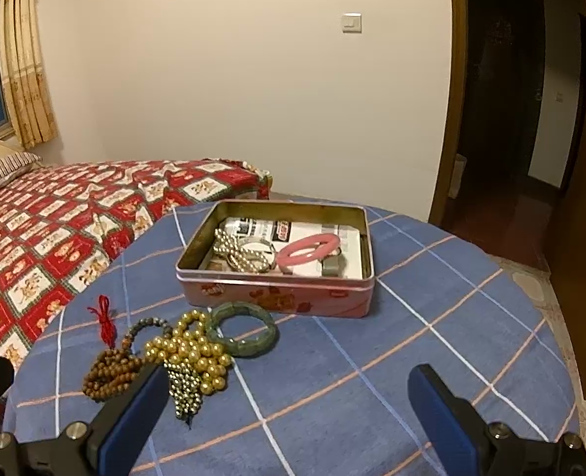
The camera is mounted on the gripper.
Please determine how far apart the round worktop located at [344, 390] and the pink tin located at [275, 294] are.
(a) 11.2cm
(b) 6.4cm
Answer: a
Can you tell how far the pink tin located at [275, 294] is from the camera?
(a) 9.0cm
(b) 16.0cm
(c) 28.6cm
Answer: c
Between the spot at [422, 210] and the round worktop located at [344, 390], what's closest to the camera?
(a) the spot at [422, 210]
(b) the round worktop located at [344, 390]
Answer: b
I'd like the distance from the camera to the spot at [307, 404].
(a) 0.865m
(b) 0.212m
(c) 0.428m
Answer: b
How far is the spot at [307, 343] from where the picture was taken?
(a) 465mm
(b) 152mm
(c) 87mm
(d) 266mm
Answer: d
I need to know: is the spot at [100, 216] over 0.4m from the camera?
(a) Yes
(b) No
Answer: a
